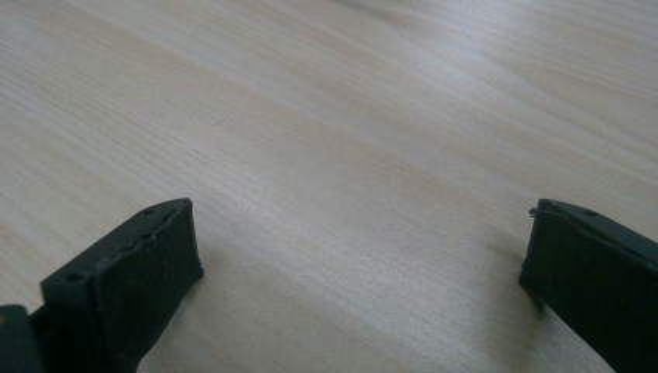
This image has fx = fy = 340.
Operator: Let me know the depth of the point at (157, 72).
Robot: 13.3 centimetres
Operator: Which is further into the scene, the point at (317, 353) or the point at (565, 53)?
Robot: the point at (565, 53)
Operator: How far is the point at (275, 70) located from the point at (317, 353)?
Robot: 10.2 centimetres
Operator: For the log: distance between the point at (241, 62) and the point at (565, 53)?
Robot: 13.3 centimetres
Operator: What distance is the point at (241, 62) from the camera at?
Robot: 13.5 centimetres
Operator: Say the depth of the point at (469, 28).
Robot: 14.5 centimetres
Operator: What's the distance to the point at (152, 64) from the camera position?
Robot: 13.5 centimetres
Operator: the depth at the point at (275, 70)?
Robot: 13.3 centimetres
